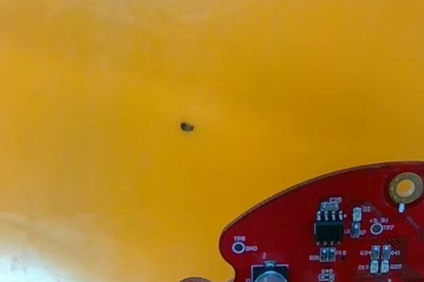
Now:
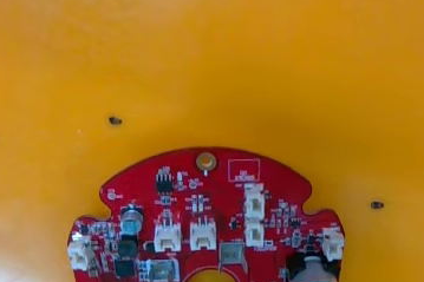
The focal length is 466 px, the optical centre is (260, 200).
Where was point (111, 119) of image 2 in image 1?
[183, 124]
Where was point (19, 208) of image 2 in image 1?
[89, 217]
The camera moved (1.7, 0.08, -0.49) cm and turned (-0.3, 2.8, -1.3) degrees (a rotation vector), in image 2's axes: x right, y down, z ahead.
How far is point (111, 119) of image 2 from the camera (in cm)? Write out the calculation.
In image 1: (183, 124)
Lens distortion: small
With the camera's turn undone = (183, 124) rotated by (0.3, -2.8, 1.3) degrees = (161, 119)
Shift in x = 161 - 111 = 50 px
Pixels from centre = 161 - 260 = -99 px
Depth = (focal length · move right - pixels from centre · move ahead) / shift = (466 · 1.7 - (-99) · (-0.49)) / 50 = (792.2 - 48.51) / 50 = 743.69 / 50 = 14.9 cm
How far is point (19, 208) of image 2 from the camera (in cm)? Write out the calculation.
In image 1: (89, 217)
Lens distortion: small
With the camera's turn undone = (89, 217) rotated by (0.3, -2.8, 1.3) degrees = (62, 211)
Shift in x = 62 - 19 = 43 px
Pixels from centre = 62 - 260 = -198 px
Depth = (focal length · move right - pixels from centre · move ahead) / shift = (466 · 1.7 - (-198) · (-0.49)) / 43 = (792.2 - 97.02) / 43 = 695.18 / 43 = 16.2 cm
